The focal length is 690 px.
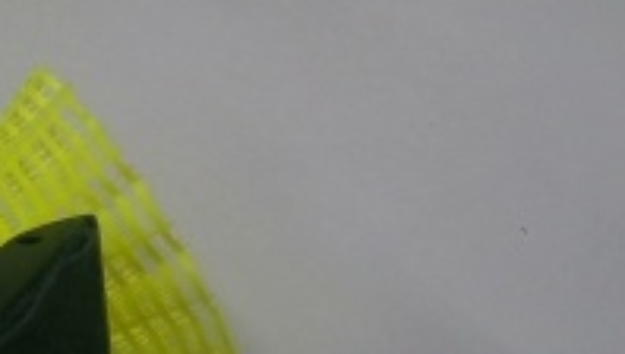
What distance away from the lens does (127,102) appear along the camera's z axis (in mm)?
194

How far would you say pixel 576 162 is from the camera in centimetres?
22.9

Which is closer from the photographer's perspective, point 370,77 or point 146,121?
point 146,121

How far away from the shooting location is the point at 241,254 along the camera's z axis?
0.557 ft

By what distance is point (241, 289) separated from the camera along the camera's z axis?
0.536 feet

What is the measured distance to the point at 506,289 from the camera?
18.4cm

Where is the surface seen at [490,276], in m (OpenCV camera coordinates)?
(0.049, 0.027, 0.186)

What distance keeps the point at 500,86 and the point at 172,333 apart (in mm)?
160

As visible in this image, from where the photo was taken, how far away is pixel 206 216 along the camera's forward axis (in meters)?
0.17

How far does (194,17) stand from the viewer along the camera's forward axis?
0.748ft

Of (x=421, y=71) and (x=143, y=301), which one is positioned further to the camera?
(x=421, y=71)

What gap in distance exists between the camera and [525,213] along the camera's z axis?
206 millimetres

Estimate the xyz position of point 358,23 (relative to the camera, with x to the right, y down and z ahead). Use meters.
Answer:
(0.016, -0.055, 0.250)

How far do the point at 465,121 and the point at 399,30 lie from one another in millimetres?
48

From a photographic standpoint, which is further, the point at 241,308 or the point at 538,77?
the point at 538,77

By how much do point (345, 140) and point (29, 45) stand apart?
9.6cm

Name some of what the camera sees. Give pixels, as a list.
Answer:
- shuttlecock (39, 172)

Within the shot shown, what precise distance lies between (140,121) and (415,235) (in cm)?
8.2
